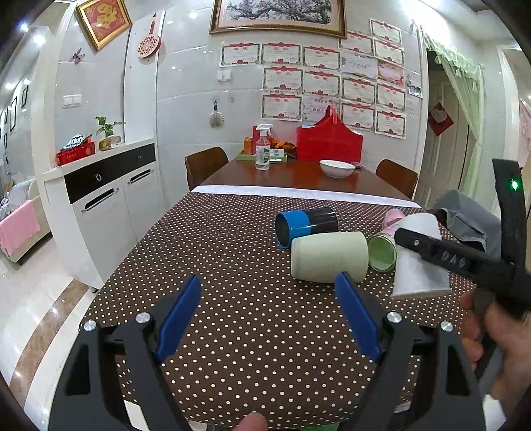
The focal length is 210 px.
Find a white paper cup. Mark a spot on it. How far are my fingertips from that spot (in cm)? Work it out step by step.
Where the fingertips would meet: at (266, 275), depth ≈ 13.1 cm
White paper cup: at (319, 256), depth ≈ 26.5 cm
Ahead = object depth - fingertip depth = 26.5 - 13.1 = 13.4 cm
Right of the fingertips ≈ 7.1 cm
Down from the fingertips ≈ 1.2 cm
Total distance = √(ahead² + right² + down²) = √(13.4² + 7.1² + 1.2²) = 15.2 cm
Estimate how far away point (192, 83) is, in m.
1.164
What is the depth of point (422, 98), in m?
1.047
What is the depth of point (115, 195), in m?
0.990
